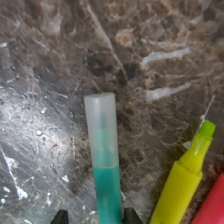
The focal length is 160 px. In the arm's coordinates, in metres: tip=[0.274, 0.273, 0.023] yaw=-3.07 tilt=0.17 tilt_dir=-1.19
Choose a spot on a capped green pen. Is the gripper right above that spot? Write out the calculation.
Capped green pen: pixel (108, 188)
Spot straight below the gripper: (96, 216)
Error right in the picture ~ 0.008 m
Error up in the picture ~ 0.022 m
Picture right, in the arm's axes = (cos(yaw), sin(yaw)) = (cos(-3.07), sin(-3.07)) = (-0.997, -0.072)
Picture up, in the arm's axes = (-sin(yaw), cos(yaw)) = (0.072, -0.997)
Move = error right * picture right + error up * picture up = 0.008 * (-0.997, -0.072) + 0.022 * (0.072, -0.997) = (-0.006, -0.023) m
Target = tip + move = (0.274, 0.273) + (-0.006, -0.023) = (0.268, 0.250) m
Length of the move = sqrt((-0.006)**2 + (-0.023)**2) = 0.024 m
Lined up (within 0.02 m)? 0.024 >= 0.02, so no
